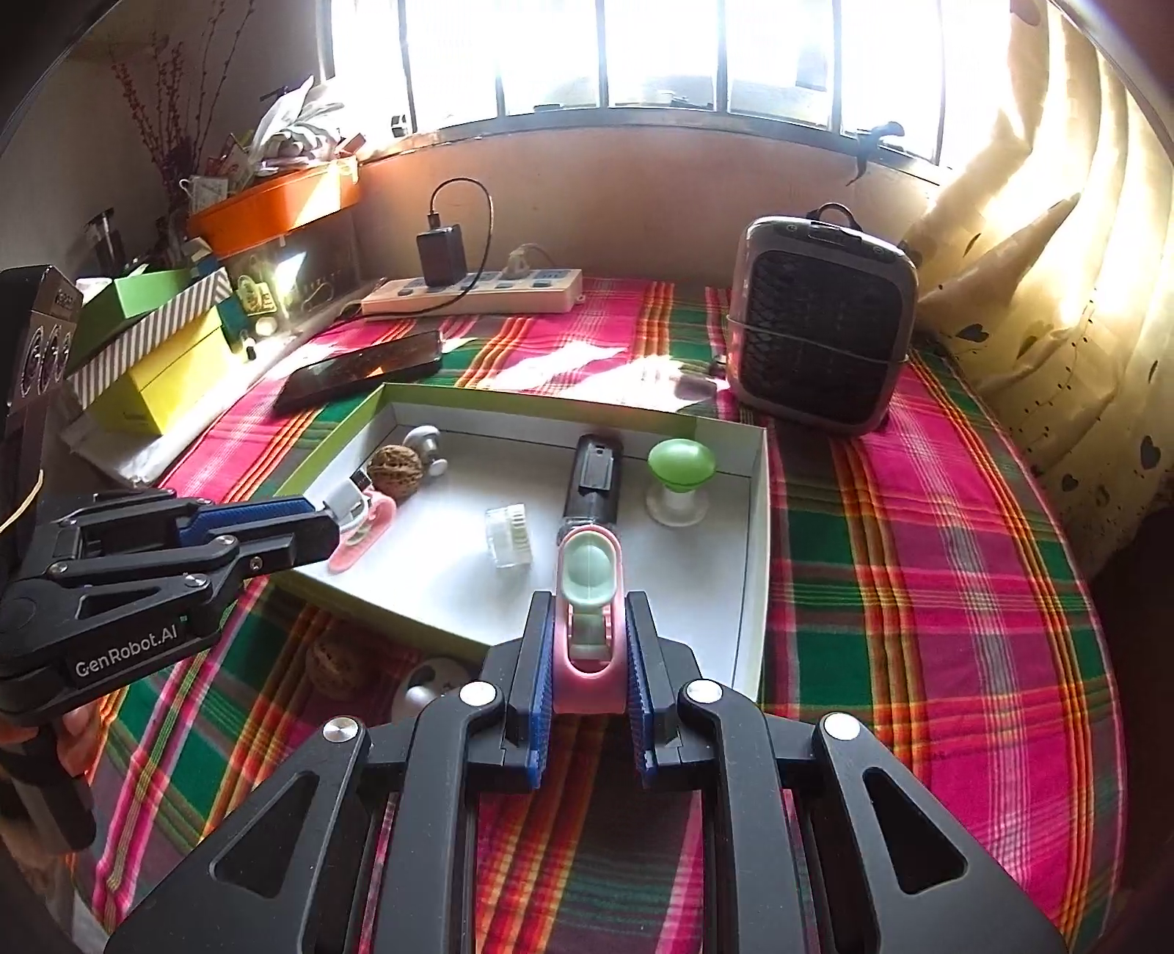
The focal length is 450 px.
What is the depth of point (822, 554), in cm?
20.7
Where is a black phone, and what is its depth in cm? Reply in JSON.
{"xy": [405, 359], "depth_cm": 35.2}
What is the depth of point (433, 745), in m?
0.062
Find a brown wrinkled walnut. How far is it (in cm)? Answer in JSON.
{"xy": [397, 472], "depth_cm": 23.0}
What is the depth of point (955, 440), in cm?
27.2
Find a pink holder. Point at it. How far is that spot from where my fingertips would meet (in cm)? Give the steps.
Where the fingertips would meet: pixel (587, 617), depth ≈ 12.9 cm
Pink holder: pixel (580, 693), depth ≈ 9.8 cm
Forward = object depth − fingertip depth = 9.8 − 12.9 = -3.1 cm
Right of the fingertips ≈ -0.2 cm
Down from the fingertips ≈ 1.0 cm
Straight-line distance = √(forward² + right² + down²) = √((-3.1)² + (-0.2)² + 1.0²) = 3.3 cm
